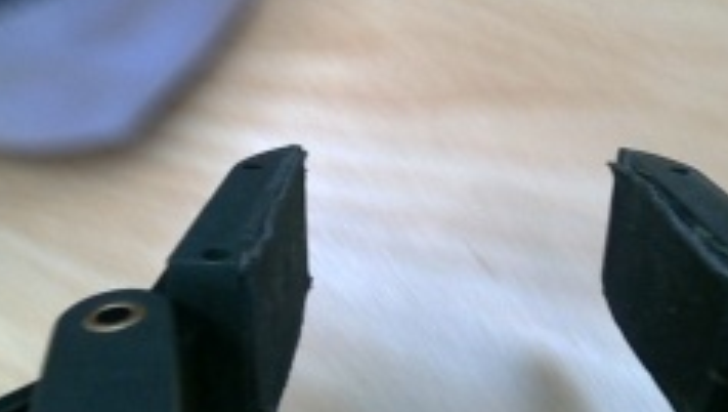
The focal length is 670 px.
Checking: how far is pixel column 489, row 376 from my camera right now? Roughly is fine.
Estimated at 12 cm.
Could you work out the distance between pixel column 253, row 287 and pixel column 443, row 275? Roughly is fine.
~7 cm
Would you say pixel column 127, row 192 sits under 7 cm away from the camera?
No
